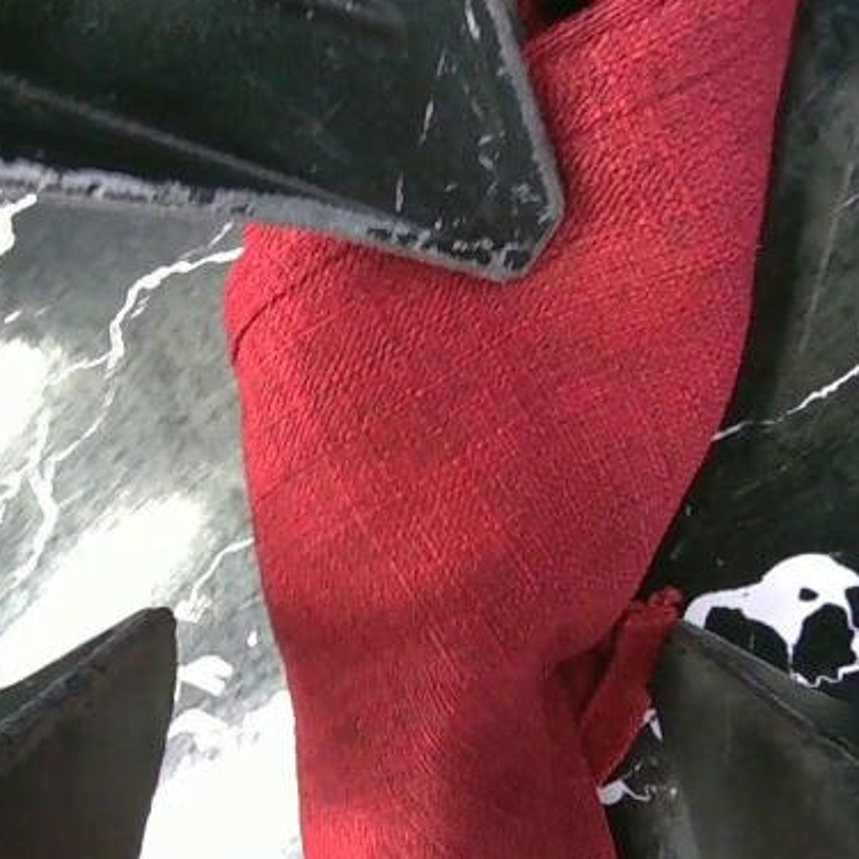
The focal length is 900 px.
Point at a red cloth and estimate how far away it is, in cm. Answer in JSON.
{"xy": [477, 452], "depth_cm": 11.8}
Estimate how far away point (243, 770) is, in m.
0.201
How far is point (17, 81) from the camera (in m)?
0.081
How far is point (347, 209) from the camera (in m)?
0.098
